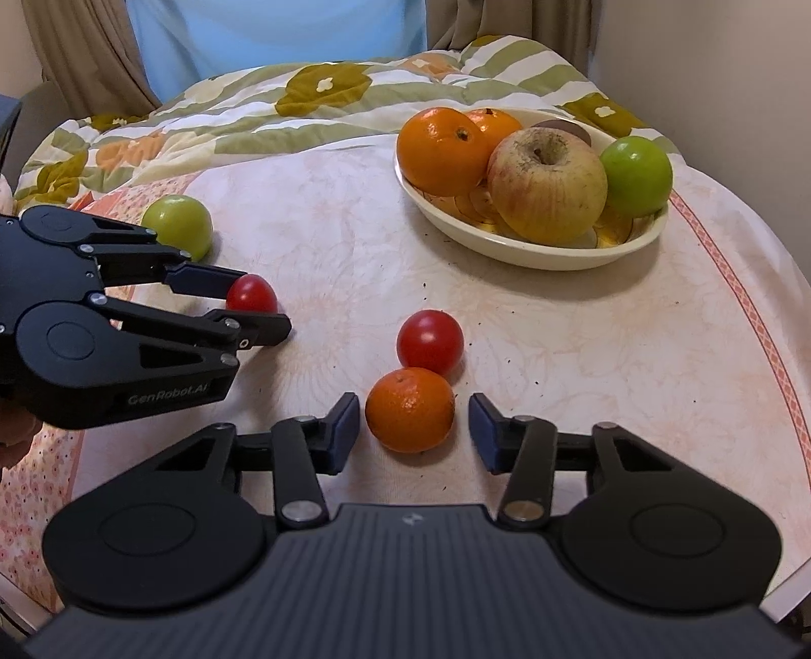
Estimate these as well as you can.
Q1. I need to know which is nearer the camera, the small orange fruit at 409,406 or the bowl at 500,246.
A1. The small orange fruit is closer to the camera.

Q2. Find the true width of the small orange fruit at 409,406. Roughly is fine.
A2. About 3 centimeters, judging by the image.

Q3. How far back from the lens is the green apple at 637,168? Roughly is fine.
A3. The green apple at 637,168 sits about 19 centimeters away.

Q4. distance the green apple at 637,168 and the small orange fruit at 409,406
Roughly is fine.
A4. Straight line: 19 centimeters.

